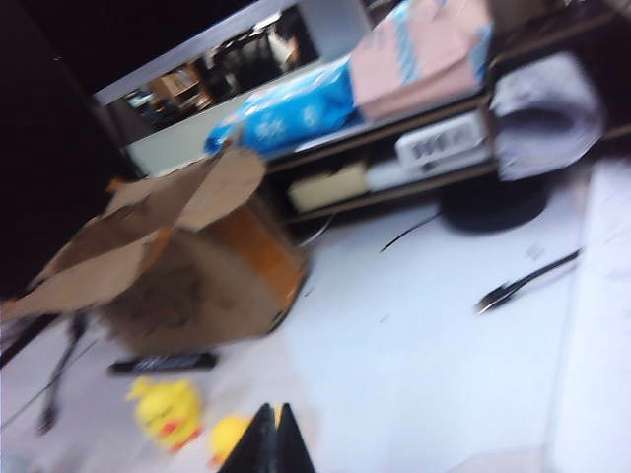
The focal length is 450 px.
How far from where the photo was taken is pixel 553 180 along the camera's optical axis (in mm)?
432

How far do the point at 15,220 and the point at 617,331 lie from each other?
2.267 feet

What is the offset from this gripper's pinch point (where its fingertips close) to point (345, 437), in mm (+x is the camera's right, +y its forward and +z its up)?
(25, 194, -93)

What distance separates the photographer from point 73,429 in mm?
436

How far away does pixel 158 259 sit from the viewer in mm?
390

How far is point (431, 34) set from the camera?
391 mm

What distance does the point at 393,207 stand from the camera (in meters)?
0.533

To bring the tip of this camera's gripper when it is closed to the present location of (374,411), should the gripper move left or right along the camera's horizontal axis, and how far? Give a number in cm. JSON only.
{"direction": "right", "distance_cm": 4.4}

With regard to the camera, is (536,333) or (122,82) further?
(122,82)

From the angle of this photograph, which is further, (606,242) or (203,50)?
(203,50)

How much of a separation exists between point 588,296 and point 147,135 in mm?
700

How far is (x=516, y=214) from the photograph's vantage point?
1.291 ft

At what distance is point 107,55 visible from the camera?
0.537 metres

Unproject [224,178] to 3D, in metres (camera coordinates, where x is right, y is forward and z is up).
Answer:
(-0.083, 0.383, 0.048)

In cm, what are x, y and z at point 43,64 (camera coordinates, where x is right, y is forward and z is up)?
(-34.0, 55.1, 20.9)

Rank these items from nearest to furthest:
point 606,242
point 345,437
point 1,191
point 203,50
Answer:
point 345,437 < point 606,242 < point 203,50 < point 1,191

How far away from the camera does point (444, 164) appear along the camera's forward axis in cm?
43.6

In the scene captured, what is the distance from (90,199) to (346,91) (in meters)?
0.402

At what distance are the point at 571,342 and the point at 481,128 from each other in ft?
0.681

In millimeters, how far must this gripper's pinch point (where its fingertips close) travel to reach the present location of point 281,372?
286

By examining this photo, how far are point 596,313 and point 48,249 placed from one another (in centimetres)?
66.5

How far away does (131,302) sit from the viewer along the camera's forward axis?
1.477 ft

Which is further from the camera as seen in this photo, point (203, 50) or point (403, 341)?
point (203, 50)

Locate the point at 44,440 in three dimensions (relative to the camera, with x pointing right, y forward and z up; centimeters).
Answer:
(-27.1, 44.0, -20.2)

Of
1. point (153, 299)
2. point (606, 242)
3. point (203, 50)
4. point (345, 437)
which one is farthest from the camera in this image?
point (203, 50)

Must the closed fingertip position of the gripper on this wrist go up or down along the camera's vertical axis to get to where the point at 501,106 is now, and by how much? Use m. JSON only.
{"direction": "up", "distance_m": 0.142}

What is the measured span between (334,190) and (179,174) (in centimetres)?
16.4
